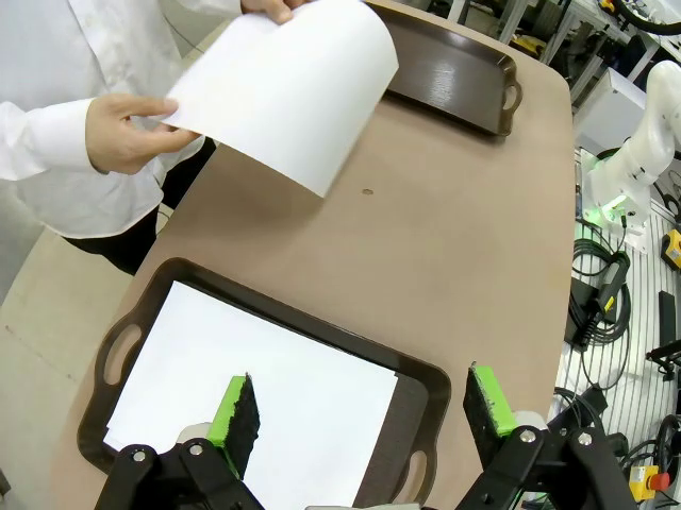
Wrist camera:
Depth to the spot at pixel (346, 317), please.
[1] 0.480 m
[2] 0.709 m
Answer: [1]
How far does the spot at pixel (514, 169) lie from the point of view of this shot?
[1] 0.618 m
[2] 0.920 m
Answer: [1]
If you measured from the camera, how much farther would the spot at pixel (65, 391) be than the spot at pixel (507, 103)?
[1] 0.119 m
[2] 0.061 m
[3] 0.459 m
[4] 0.234 m
Answer: [3]
I'm checking: the spot at pixel (356, 323) further than 0.93 m from the camera?
[1] No
[2] Yes
Answer: [1]
